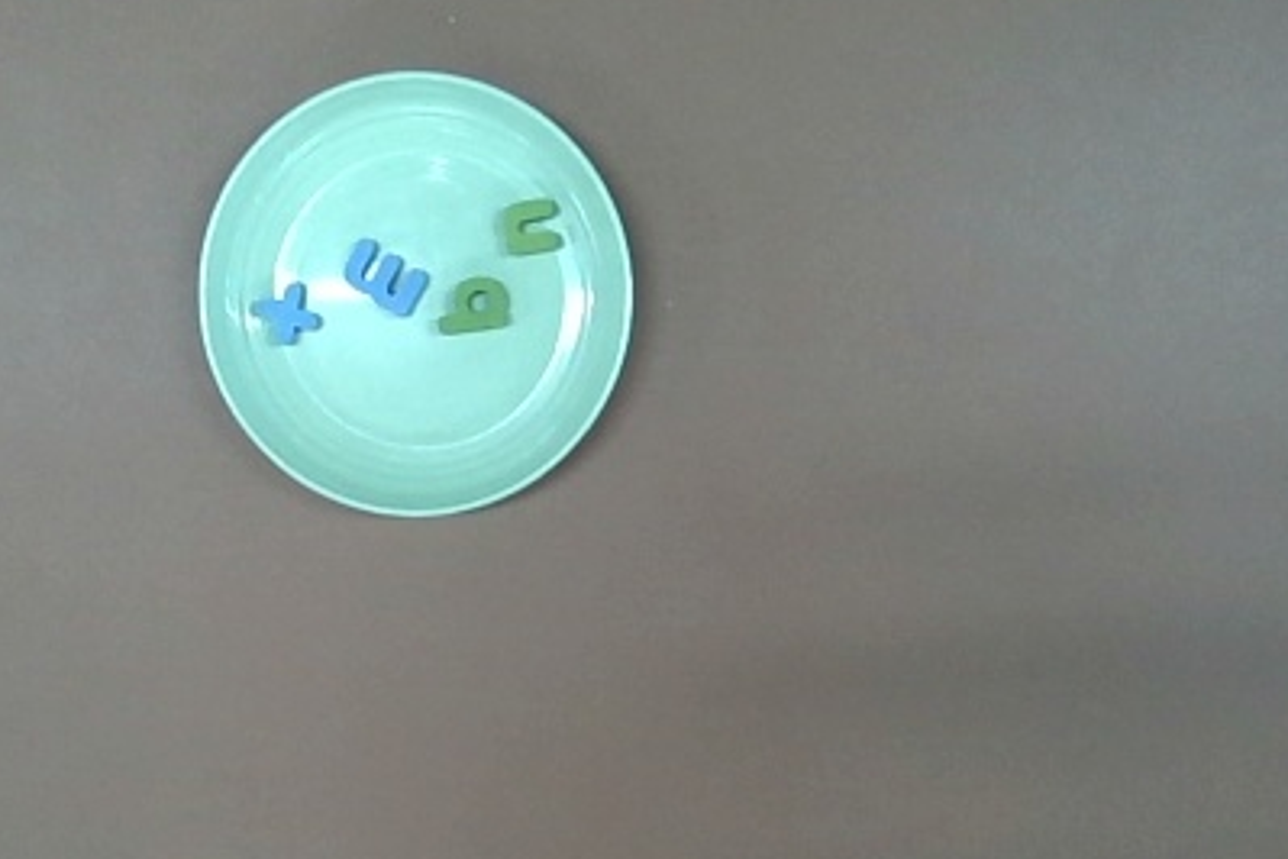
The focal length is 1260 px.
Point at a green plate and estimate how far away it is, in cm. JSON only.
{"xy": [418, 250], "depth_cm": 58.8}
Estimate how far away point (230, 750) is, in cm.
64.0
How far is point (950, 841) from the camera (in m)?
0.631
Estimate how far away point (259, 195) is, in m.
0.577
